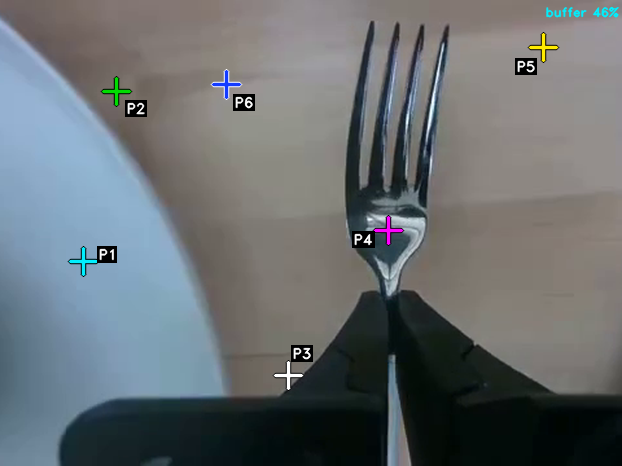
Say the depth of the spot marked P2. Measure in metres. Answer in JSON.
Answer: {"estimate_m": 0.126}
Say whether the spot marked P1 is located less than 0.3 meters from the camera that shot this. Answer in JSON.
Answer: {"estimate": true}
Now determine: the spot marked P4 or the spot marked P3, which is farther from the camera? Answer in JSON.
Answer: {"estimate": "spot marked P3"}
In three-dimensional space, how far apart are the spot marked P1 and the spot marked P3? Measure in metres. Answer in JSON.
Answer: {"estimate_m": 0.074}
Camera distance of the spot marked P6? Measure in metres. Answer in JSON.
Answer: {"estimate_m": 0.120}
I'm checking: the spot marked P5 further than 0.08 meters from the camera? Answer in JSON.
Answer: {"estimate": true}
